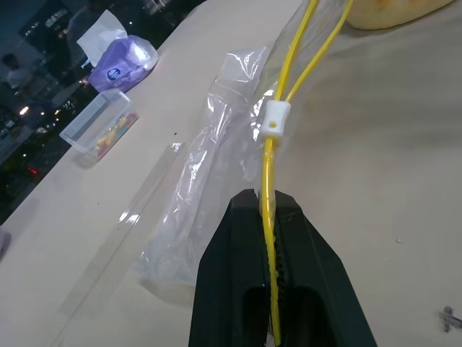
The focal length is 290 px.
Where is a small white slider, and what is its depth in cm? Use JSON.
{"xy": [278, 110], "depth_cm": 8.1}
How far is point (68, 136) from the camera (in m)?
0.41
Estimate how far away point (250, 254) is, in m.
0.07
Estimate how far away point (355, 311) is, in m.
0.06
